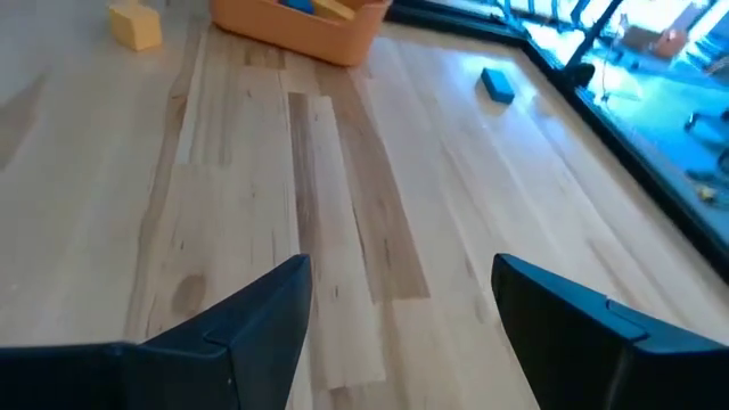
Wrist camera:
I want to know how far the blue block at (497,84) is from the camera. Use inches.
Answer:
19.0 inches.
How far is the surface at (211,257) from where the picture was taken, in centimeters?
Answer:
23.1 centimeters.
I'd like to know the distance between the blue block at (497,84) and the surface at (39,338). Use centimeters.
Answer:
49.9 centimeters.
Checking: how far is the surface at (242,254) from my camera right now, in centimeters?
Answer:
23.9 centimeters.
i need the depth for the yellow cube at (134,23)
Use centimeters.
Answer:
33.0 centimeters.
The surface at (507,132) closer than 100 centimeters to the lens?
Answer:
Yes.
